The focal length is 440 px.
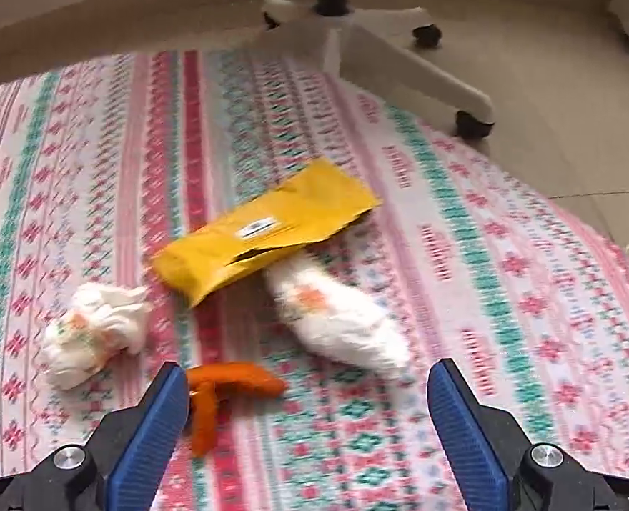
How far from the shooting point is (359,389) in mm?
216

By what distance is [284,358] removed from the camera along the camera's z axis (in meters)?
0.226

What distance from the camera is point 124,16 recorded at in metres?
0.964

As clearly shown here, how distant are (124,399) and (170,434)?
0.137m

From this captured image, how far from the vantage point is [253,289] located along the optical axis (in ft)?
0.816

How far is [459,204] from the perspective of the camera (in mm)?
278

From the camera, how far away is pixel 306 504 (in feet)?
0.602

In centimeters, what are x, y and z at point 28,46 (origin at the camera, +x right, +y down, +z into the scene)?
(-79.1, -58.4, 93.6)

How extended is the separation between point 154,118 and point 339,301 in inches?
8.94

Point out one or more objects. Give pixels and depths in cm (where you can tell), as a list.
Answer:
- crumpled white tissue [96, 334]: 19.8 cm
- patterned tablecloth [354, 502]: 18.4 cm
- orange peel [231, 377]: 20.1 cm
- yellow wrapper [268, 230]

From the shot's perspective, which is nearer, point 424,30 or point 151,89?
point 151,89

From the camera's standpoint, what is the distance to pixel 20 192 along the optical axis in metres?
0.289

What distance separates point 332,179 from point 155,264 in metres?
0.122

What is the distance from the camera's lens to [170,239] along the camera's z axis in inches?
10.42

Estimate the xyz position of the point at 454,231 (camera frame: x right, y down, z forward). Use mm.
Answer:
(87, -15, 265)

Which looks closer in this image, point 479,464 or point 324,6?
point 479,464

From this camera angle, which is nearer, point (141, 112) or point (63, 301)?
point (63, 301)

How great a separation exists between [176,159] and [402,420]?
0.753ft
